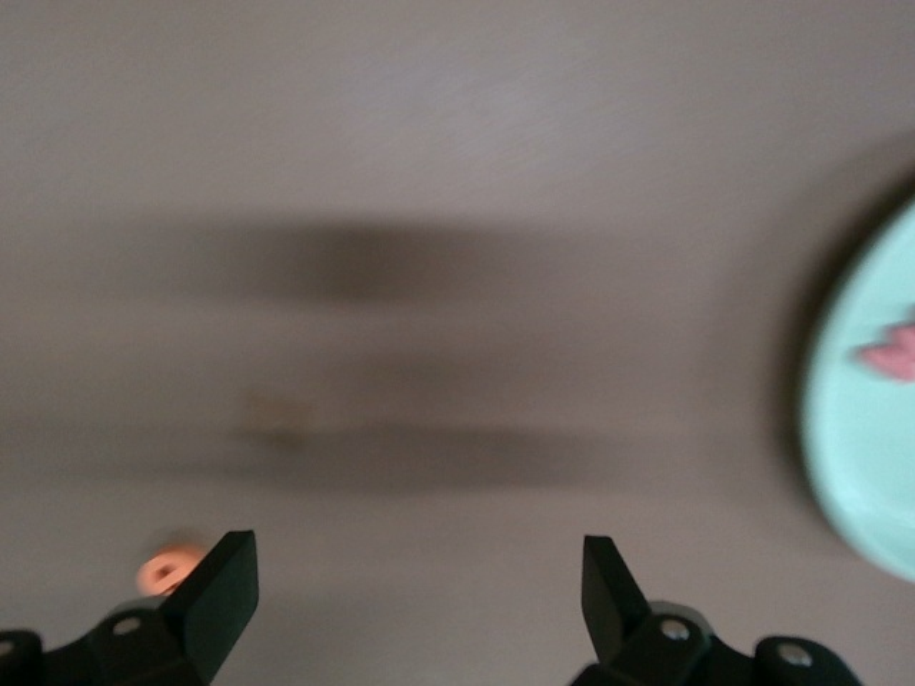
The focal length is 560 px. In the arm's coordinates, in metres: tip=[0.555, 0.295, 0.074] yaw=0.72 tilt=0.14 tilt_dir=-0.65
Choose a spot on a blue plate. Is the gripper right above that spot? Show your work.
Blue plate: pixel (859, 389)
Going straight down, the gripper lands at: (429, 438)
Error right in the picture ≈ 0.180 m
Error up in the picture ≈ 0.022 m
Picture right, in the arm's axes = (cos(yaw), sin(yaw)) = (cos(0.72), sin(0.72)) = (0.752, 0.659)
Picture up, in the arm's axes = (-sin(yaw), cos(yaw)) = (-0.659, 0.752)
Move = error right × picture right + error up × picture up = 0.180 × (0.752, 0.659) + 0.022 × (-0.659, 0.752) = (0.121, 0.135) m
Target = tip + move = (0.555, 0.295) + (0.121, 0.135) = (0.676, 0.430) m
Distance to move = √(0.121² + 0.135²) = 0.181 m
Lined up (within 0.02 m)? 0.181 ≥ 0.02, so no
